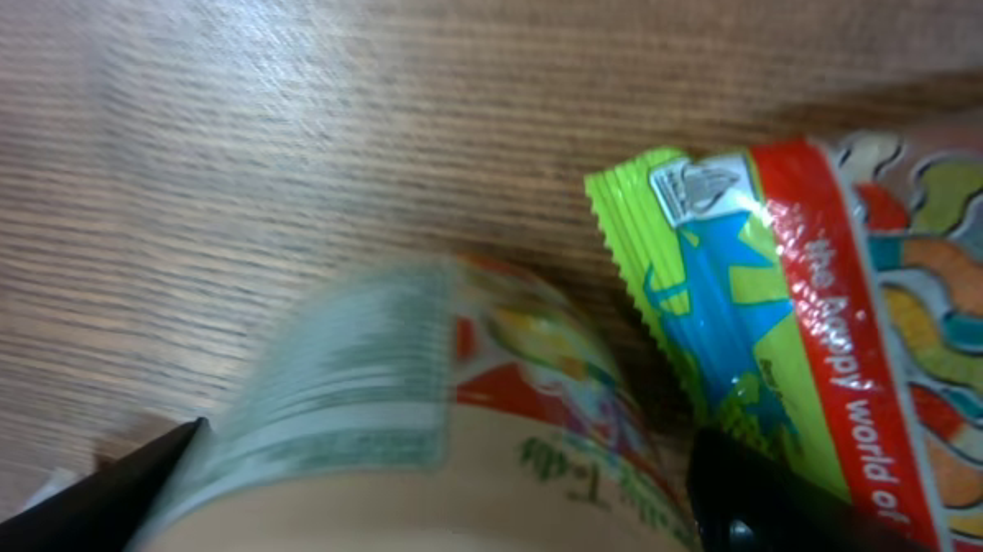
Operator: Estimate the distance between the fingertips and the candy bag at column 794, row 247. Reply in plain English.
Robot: Distance from the fingertips to the candy bag at column 794, row 247: 6.3 centimetres.
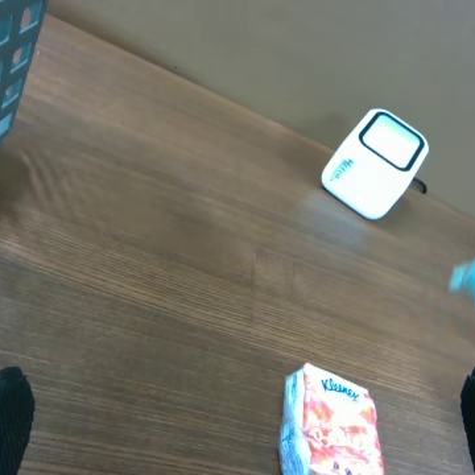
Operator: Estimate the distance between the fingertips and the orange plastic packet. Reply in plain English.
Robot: Distance from the fingertips to the orange plastic packet: 16.7 centimetres.
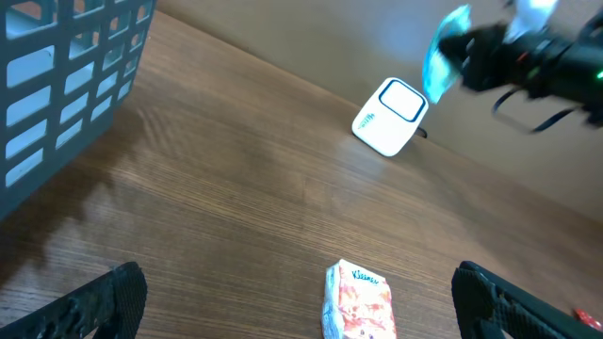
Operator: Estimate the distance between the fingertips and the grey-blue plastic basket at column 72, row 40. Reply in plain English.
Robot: Distance from the fingertips to the grey-blue plastic basket: 16.1 centimetres.
